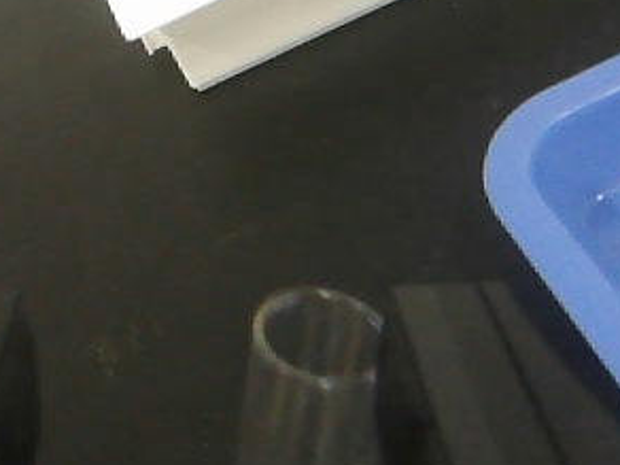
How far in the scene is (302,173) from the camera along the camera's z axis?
379 mm

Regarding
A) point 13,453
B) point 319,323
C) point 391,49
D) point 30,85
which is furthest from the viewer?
point 30,85

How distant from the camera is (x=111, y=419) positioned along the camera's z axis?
1.095ft

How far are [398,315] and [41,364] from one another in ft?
0.89

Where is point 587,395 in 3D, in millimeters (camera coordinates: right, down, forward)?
(24, 14, 99)

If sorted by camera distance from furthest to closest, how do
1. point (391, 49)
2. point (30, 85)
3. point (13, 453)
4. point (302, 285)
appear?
point (30, 85), point (391, 49), point (302, 285), point (13, 453)

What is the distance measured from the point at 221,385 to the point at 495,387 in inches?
9.25

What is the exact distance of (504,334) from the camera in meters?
0.11

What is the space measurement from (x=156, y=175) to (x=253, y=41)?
0.221 ft

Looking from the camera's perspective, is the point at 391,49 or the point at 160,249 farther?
the point at 391,49

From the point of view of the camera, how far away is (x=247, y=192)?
381 mm

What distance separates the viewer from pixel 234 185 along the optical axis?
38.6 cm

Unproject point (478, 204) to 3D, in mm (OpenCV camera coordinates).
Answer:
(53, -9, 343)

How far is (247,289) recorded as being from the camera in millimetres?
351

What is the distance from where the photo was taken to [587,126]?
315mm

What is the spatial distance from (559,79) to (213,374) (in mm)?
155

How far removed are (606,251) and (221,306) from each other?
0.396ft

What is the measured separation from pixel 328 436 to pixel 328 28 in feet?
1.03

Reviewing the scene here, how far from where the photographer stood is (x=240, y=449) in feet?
0.99

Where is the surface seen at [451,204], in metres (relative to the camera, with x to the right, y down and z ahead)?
(0.045, -0.009, 0.347)

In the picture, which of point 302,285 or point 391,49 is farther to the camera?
point 391,49

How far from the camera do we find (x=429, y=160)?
1.189 feet

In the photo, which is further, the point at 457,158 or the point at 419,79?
the point at 419,79
